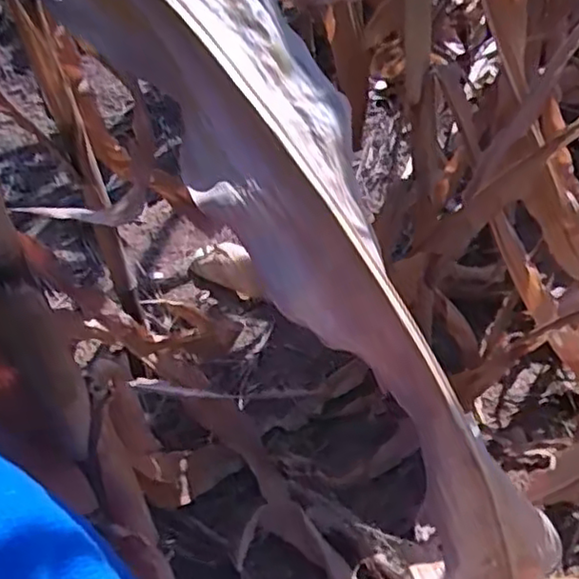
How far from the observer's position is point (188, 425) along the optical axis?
3.413ft

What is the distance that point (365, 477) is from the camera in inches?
36.24

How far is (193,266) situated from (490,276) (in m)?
0.561

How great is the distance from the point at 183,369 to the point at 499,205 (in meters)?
0.476

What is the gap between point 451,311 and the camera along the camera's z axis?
0.798 meters

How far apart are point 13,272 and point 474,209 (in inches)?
17.58

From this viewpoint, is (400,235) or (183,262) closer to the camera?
(400,235)

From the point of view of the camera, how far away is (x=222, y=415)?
3.400ft

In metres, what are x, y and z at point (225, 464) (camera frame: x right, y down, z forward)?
(-0.092, 0.254, 0.979)

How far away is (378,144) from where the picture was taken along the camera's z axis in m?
1.558

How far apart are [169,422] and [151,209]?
2.145 feet

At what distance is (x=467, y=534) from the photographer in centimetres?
23.6

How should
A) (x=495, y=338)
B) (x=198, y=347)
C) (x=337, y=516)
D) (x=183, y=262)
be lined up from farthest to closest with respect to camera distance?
(x=183, y=262), (x=198, y=347), (x=495, y=338), (x=337, y=516)

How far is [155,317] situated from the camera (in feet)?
3.797

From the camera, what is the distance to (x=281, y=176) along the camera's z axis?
0.725 feet

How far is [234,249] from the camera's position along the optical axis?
1.275 meters

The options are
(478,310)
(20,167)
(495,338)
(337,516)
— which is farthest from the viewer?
(20,167)

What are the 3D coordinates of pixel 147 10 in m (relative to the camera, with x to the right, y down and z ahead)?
(-0.051, -0.101, 0.249)

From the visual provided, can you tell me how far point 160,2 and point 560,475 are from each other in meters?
0.720

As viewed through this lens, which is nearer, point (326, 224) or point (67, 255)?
point (326, 224)

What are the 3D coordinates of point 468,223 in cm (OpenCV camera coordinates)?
(18.3, -6.8, 67.8)

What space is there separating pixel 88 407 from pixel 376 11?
2.407 ft

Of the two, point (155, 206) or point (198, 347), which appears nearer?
point (198, 347)
